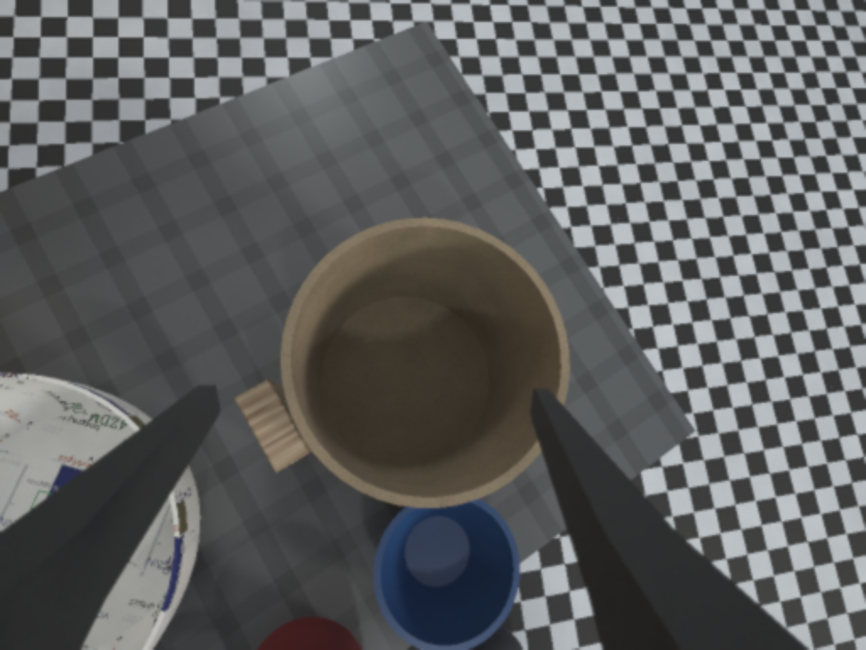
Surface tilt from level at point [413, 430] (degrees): 0°
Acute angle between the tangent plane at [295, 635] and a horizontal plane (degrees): 88°
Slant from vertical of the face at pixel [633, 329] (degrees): 88°
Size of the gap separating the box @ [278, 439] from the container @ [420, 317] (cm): 0.7 centimetres
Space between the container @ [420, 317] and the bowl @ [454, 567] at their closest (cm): 0.8 centimetres
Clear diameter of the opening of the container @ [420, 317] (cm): 11.9 centimetres
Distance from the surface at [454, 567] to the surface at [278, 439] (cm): 14.6 centimetres
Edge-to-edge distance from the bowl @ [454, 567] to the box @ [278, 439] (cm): 5.9 centimetres
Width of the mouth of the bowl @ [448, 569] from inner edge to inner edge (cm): 7.5 centimetres
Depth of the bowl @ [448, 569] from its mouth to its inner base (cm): 3.9 centimetres
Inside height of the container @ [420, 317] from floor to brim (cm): 11.6 centimetres
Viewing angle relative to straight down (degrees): 14°
